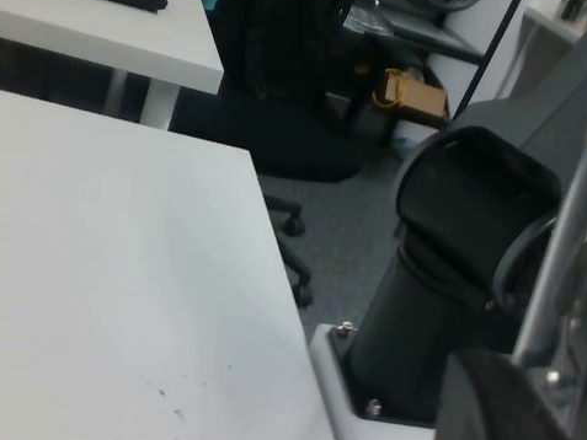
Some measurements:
Is the spot at pixel (x=265, y=229) more distant from the camera than 1000mm? Reply YES or NO.

NO

What's the distance to the spot at pixel (x=92, y=161) from the camera position, in millimetres? Digits only.

595

Quick check: how far is the spot at pixel (x=265, y=229) from the spot at pixel (x=463, y=73), in millimetres? Digits only.

2471

How much distance lies between the spot at pixel (x=108, y=248) and the spot at pixel (x=405, y=407), point to point, in millimetres? Digits only.

226

Estimate depth: the spot at pixel (x=108, y=248). In millimetres, please. Digits only.

511

